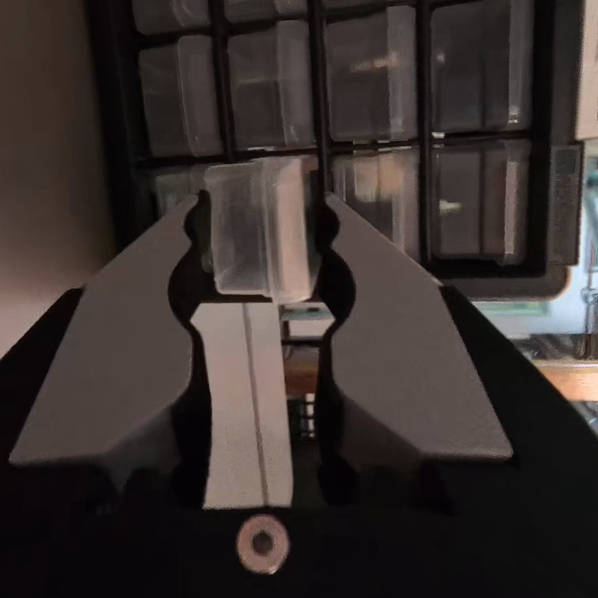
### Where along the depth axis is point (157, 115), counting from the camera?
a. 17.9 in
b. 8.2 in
b

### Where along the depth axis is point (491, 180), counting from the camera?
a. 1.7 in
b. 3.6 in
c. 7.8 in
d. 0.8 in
c

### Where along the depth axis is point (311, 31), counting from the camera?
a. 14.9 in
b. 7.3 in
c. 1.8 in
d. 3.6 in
b

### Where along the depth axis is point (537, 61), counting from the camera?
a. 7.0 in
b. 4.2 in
a

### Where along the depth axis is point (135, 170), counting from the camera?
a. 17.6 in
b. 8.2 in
b

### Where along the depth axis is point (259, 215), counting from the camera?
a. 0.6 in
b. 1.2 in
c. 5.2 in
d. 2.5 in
c

